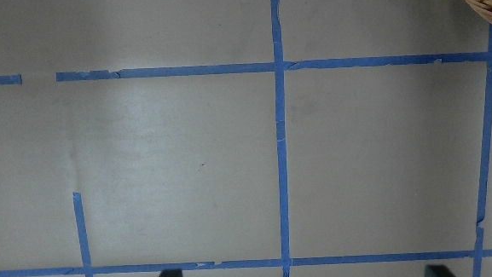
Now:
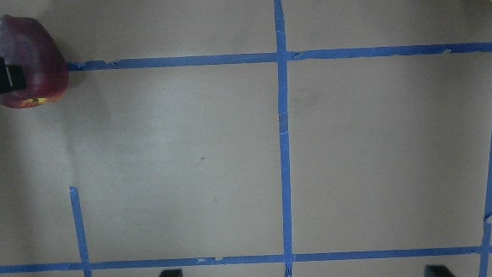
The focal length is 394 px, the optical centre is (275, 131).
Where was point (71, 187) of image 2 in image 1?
[74, 193]
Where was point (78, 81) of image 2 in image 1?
[83, 90]
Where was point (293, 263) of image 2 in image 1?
[291, 267]
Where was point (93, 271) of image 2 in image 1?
[95, 275]
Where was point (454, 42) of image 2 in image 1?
[445, 52]
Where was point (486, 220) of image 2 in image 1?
[478, 224]
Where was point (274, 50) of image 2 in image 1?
[272, 60]
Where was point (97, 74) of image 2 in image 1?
[101, 83]
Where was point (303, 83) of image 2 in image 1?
[299, 92]
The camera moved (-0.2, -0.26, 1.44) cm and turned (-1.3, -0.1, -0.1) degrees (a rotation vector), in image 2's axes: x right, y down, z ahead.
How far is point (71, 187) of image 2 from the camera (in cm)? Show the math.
Same point in image 1: (74, 193)
Lens distortion: small
Without the rotation = (74, 193) rotated by (1.3, 0.1, 0.1) degrees = (75, 183)
Disparity in x = 75 − 71 = 4 px, too small to triangulate
Estimated depth ≈ 45.4 cm
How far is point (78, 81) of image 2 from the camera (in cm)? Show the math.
Same point in image 1: (83, 90)
Lens distortion: small
Without the rotation = (83, 90) rotated by (1.3, 0.1, 0.1) degrees = (83, 81)
Disparity in x = 83 − 78 = 5 px, too small to triangulate
Estimated depth ≈ 42.7 cm
